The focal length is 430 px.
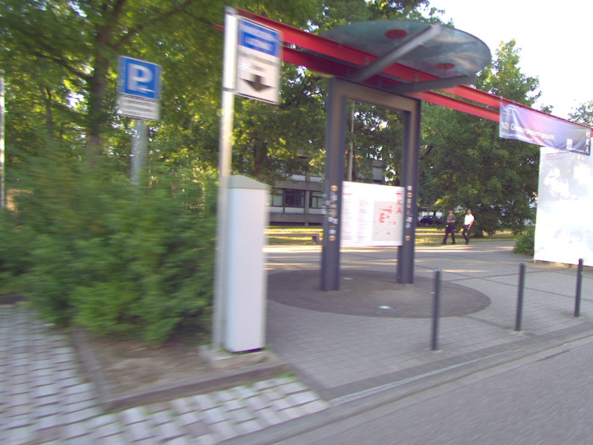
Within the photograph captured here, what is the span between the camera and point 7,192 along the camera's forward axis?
742cm

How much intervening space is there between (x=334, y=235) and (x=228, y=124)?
14.0 ft

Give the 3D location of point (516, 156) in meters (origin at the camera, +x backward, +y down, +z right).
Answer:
(-26.20, -4.04, 13.92)

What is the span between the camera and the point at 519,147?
89.2 feet

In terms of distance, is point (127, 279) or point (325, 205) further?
point (325, 205)

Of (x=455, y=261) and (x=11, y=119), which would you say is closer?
(x=455, y=261)

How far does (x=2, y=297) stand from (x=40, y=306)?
1689 mm

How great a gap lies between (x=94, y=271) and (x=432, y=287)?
6.23 metres

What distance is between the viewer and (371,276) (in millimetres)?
9507

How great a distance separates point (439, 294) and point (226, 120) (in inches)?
213

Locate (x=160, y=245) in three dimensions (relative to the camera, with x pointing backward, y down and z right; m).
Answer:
(-4.87, 0.25, -1.48)

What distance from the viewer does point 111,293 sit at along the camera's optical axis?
4.48m

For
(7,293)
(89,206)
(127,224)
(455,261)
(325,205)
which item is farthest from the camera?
(455,261)

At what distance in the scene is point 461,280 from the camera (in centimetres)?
954

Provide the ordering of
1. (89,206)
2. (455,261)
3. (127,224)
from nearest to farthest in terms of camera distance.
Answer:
1. (127,224)
2. (89,206)
3. (455,261)

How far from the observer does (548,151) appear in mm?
13952

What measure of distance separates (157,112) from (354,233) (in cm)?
437

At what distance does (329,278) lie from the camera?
8032mm

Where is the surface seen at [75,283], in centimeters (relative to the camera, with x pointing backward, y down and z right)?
(-514, 67, -251)

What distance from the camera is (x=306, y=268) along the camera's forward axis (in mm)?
10394

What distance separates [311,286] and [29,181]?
4.75m

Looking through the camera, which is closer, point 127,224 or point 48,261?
point 127,224

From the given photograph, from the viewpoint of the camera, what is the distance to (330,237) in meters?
8.02
